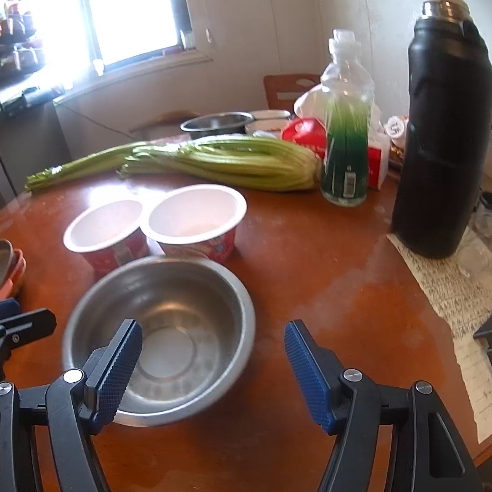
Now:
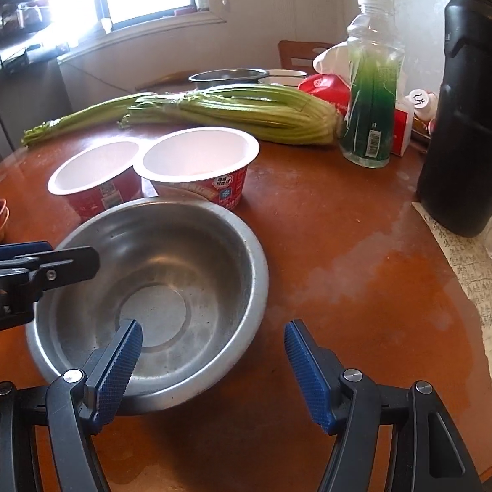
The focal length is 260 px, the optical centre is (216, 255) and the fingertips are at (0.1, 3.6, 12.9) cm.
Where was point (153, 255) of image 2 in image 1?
[162, 304]
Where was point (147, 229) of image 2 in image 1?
[156, 282]
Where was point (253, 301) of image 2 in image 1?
[244, 337]
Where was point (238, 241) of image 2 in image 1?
[231, 291]
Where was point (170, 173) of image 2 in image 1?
[172, 234]
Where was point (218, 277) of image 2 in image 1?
[217, 319]
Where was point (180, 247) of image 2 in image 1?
[184, 296]
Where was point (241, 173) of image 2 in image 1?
[233, 230]
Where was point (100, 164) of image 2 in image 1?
[110, 223]
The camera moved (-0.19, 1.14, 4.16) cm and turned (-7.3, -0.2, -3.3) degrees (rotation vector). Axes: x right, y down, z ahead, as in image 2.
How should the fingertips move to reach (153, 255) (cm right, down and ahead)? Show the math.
In image 1: (162, 304)
Lens distortion: too large to triangulate
Depth by eye ~ 18.6 cm
Right of the camera = (x - centre x) * depth / focal length = (153 - 216) * 18.6 / 260 = -4.5 cm
Down from the camera = (y - centre y) * depth / focal length = (255 - 255) * 18.6 / 260 = 0.0 cm
From the fingertips = (right, down, depth) - fingertips = (-4.5, 0.0, 18.6) - (0.1, 3.6, 12.9) = (-4.6, -3.6, 5.7) cm
Between the fingers? no
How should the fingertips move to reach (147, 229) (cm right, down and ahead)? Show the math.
In image 1: (156, 282)
Lens distortion: too large to triangulate
Depth by eye ~ 18.2 cm
Right of the camera = (x - centre x) * depth / focal length = (147 - 216) * 18.2 / 260 = -4.8 cm
Down from the camera = (y - centre y) * depth / focal length = (229 - 255) * 18.2 / 260 = -1.8 cm
From the fingertips = (right, down, depth) - fingertips = (-4.8, -1.8, 18.2) - (0.1, 3.6, 12.9) = (-4.9, -5.4, 5.3) cm
Between the fingers? no
